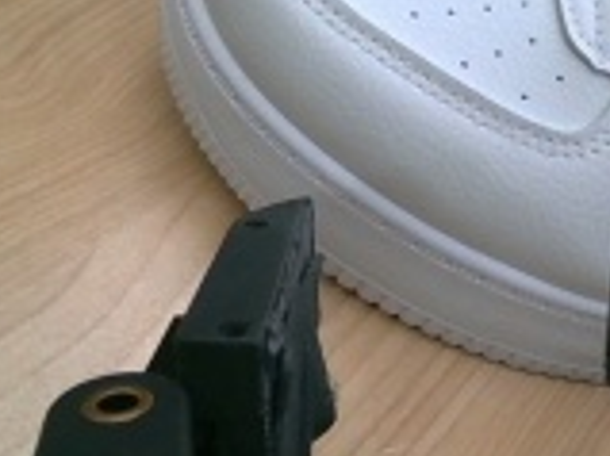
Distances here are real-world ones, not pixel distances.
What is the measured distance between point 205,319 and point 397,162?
83 millimetres

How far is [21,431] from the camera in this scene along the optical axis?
0.511 ft

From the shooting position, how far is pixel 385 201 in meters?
0.16

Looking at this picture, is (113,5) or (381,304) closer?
(381,304)

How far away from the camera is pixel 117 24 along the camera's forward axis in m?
0.21

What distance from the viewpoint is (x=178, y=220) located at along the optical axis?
0.18 m

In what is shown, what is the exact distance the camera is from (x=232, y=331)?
8.0 centimetres

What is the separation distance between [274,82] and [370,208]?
0.03 meters

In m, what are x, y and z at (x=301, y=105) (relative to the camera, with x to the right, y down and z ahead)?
(0.000, -0.023, 0.157)

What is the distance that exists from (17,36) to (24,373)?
8.3 centimetres

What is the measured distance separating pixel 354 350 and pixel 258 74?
6.2 cm

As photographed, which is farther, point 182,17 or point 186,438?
point 182,17

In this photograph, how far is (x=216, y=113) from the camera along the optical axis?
0.17 metres

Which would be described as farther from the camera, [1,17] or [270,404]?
[1,17]

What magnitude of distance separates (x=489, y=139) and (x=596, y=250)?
0.102 ft

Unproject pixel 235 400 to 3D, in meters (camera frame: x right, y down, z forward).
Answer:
(-0.006, 0.016, 0.077)

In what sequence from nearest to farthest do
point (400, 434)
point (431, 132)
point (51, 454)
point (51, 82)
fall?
point (51, 454), point (431, 132), point (400, 434), point (51, 82)

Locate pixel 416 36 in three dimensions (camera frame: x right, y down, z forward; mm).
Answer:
(21, -35, 153)

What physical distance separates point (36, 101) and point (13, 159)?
0.053 ft

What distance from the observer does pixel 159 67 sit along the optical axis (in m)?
0.21

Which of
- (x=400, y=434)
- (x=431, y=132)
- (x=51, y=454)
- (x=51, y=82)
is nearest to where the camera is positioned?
(x=51, y=454)

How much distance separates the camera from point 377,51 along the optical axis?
0.487 feet

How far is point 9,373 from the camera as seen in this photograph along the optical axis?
16.0 centimetres
